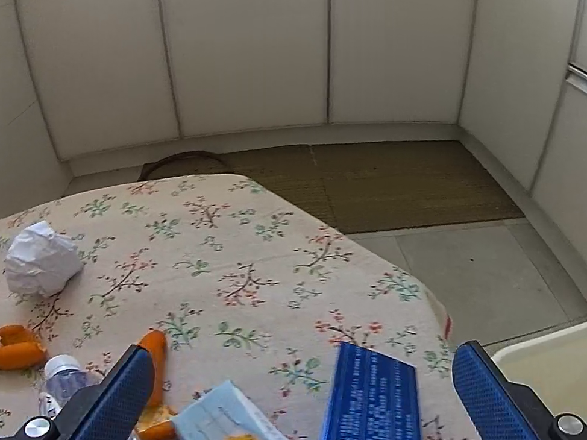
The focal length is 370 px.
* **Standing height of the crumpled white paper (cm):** 7.0
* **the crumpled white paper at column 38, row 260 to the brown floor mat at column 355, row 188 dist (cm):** 73.9
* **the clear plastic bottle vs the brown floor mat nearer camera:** clear plastic bottle
